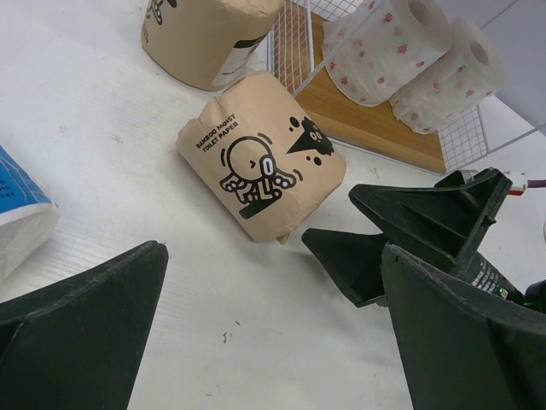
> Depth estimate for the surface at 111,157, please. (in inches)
About 12.4 in
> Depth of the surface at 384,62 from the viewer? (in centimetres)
About 42.2 cm
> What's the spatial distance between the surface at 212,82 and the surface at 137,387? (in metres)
About 0.278 m
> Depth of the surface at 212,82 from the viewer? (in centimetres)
About 37.3 cm
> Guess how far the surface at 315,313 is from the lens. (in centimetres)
About 36.2 cm
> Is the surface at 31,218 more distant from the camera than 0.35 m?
No
